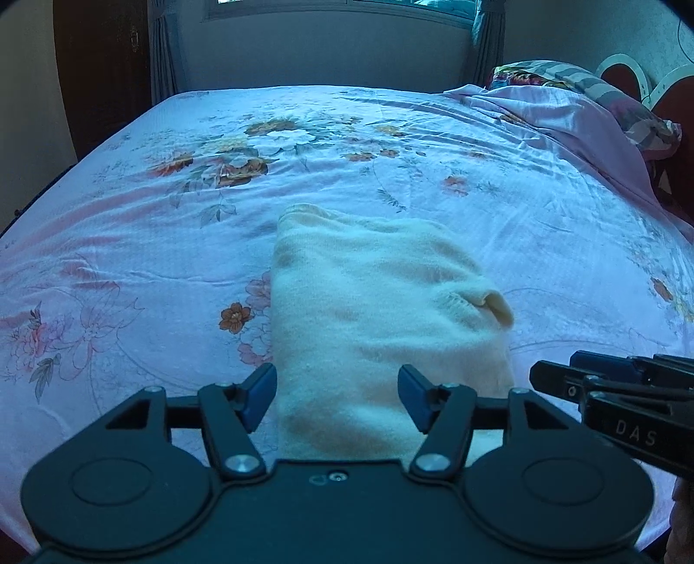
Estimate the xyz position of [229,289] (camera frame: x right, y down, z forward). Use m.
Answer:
(-0.109, -0.004, 0.310)

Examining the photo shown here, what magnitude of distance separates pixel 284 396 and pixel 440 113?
0.945m

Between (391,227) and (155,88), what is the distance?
1989mm

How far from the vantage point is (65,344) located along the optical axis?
0.250 meters

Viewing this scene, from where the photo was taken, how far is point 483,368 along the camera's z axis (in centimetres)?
21.9

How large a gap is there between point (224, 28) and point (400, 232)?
195.8cm

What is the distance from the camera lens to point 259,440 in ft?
0.665

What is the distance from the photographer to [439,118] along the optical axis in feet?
2.609

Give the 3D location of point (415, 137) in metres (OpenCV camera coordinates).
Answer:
(0.170, -0.349, 0.649)

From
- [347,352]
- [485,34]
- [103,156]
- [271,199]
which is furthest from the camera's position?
[485,34]

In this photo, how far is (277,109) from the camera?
811 mm

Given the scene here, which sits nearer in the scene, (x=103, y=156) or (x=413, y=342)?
(x=413, y=342)

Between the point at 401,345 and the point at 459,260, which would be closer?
the point at 401,345

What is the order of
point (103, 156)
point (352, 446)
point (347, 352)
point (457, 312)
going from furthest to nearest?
point (103, 156) > point (457, 312) > point (347, 352) > point (352, 446)

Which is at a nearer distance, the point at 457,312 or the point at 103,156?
the point at 457,312

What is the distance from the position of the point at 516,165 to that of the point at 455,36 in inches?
61.60

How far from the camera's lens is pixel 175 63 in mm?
1368

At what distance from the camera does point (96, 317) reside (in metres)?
0.277

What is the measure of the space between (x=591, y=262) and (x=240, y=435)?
1.679 ft

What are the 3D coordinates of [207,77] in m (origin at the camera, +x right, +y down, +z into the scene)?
(-0.803, -1.323, 1.533)

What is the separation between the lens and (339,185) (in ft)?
1.514

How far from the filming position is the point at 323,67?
155.1cm

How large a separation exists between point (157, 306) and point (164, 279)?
0.041 meters
